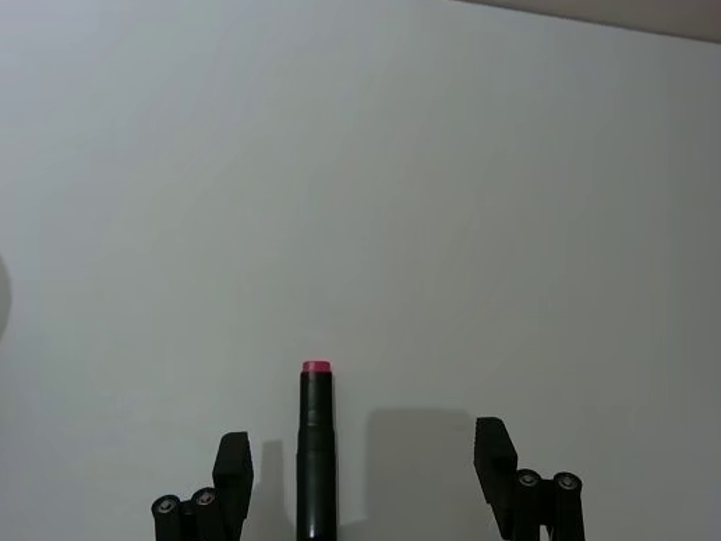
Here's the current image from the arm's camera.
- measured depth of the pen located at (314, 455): 21.8 centimetres
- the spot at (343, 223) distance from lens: 27.8 centimetres
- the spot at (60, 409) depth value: 22.8 centimetres
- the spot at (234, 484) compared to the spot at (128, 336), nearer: The spot at (234, 484)
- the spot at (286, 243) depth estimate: 27.1 centimetres
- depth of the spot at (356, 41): 32.5 centimetres
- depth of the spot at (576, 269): 28.4 centimetres
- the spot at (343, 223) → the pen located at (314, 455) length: 11.5 centimetres
